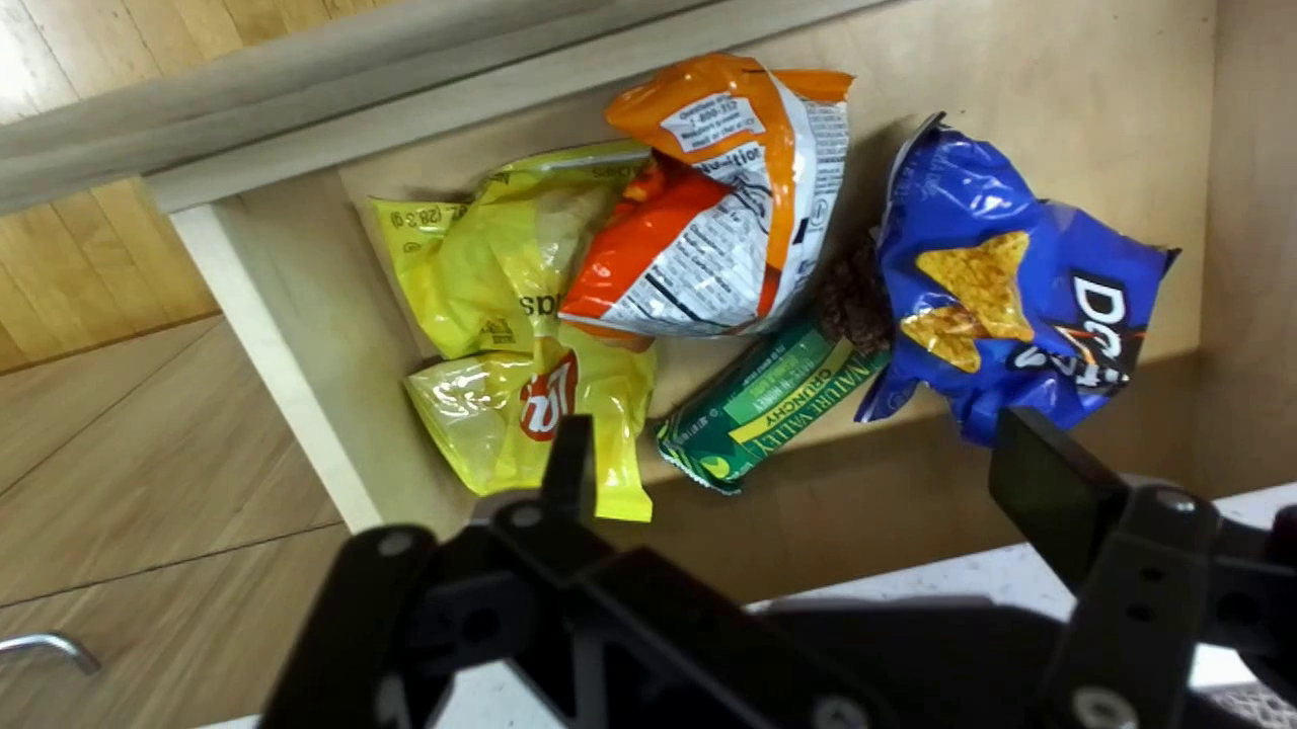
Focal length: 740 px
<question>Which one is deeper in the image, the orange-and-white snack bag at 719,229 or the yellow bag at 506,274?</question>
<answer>The yellow bag</answer>
